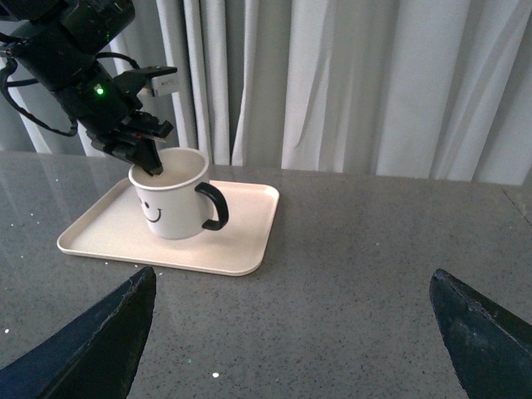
| TCP approach offset of the mug | 28 cm |
| the mug lateral displacement relative to the gripper | 12 cm left |
